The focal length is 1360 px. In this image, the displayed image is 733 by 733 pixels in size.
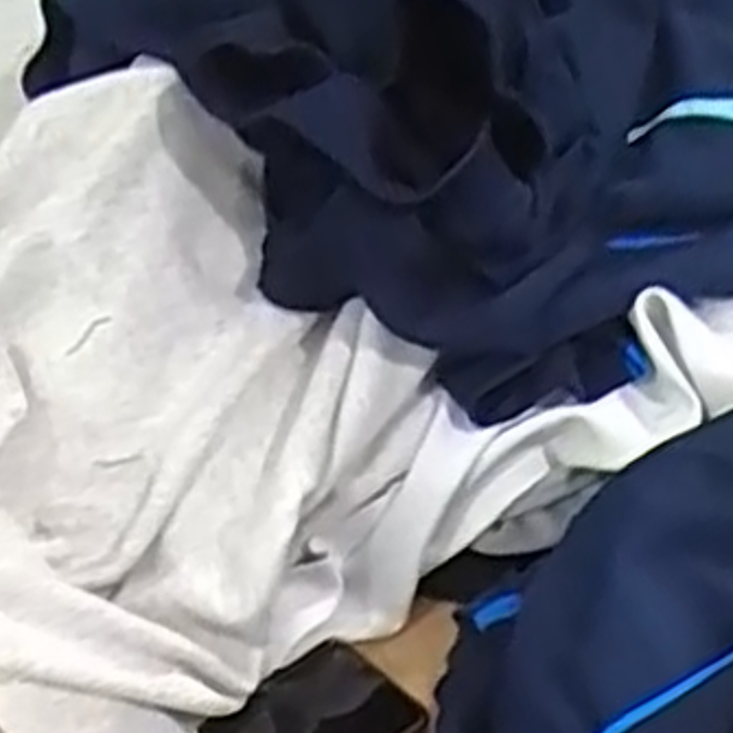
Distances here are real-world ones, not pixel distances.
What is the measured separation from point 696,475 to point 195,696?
0.26 metres

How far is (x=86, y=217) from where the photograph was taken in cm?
68.7

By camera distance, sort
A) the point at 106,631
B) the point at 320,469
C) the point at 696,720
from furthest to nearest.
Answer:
the point at 320,469
the point at 106,631
the point at 696,720

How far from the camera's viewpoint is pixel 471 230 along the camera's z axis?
2.284 ft

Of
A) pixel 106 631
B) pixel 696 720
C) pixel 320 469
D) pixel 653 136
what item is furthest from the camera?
pixel 653 136

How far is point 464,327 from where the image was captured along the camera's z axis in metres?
0.71

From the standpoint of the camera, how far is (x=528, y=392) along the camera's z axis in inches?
28.15

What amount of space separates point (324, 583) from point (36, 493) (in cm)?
15.5

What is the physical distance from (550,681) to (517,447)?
20.5cm

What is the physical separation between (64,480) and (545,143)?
0.30 meters

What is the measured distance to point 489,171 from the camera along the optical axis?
2.287 ft

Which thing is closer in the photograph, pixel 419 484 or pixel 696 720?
pixel 696 720

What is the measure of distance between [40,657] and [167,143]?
0.27 m

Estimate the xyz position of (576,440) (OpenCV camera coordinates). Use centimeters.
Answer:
(11.4, 4.0, 73.3)

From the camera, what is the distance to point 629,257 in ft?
2.46

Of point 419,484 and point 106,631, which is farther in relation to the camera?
point 419,484

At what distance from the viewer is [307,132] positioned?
2.159 ft

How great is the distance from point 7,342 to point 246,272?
0.419 ft

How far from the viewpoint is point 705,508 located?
0.58m

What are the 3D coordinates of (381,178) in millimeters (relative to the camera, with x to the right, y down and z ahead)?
(8, -95, 678)

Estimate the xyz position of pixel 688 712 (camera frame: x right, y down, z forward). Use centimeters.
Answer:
(11.9, 12.8, 50.1)

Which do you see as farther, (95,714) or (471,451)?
(471,451)

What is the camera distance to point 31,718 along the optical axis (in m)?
0.62
